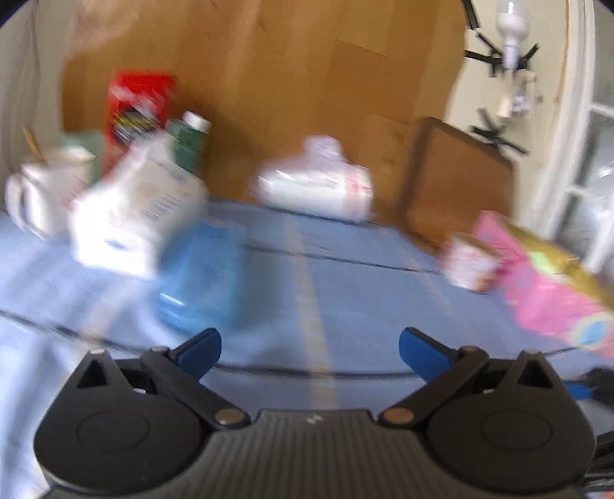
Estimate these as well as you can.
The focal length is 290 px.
1. Give the 3D distance separating the point at (498, 126) and the point at (379, 195). Round it. Tell me briefly.
Roughly 37 cm in a straight line.
2. Give the 3D distance separating the point at (73, 258) and the point at (457, 207). Round it. Tell me briefly.
Roughly 64 cm in a straight line.
3. Give the 3D distance separating the point at (96, 134) and the point at (305, 25). Round it. Tell me briefly.
Roughly 38 cm in a straight line.
4. Estimate the camera's range to the point at (305, 25). Round it. Tell me briefly.
36 cm from the camera.
